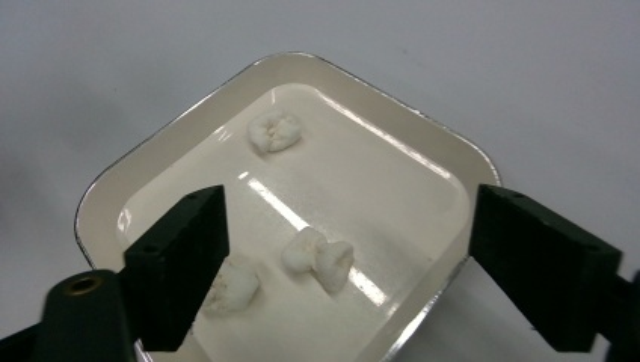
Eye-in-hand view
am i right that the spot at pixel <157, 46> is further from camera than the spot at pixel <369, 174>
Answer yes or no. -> yes
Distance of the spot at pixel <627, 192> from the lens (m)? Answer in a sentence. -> Its depth is about 0.143 meters.
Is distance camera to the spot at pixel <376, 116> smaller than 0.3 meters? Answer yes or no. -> yes
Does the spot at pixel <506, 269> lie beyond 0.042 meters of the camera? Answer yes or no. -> yes
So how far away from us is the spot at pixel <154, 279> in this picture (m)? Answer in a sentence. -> I'd say 0.064 meters.
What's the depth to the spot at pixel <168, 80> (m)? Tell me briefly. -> Maybe 0.221 meters.
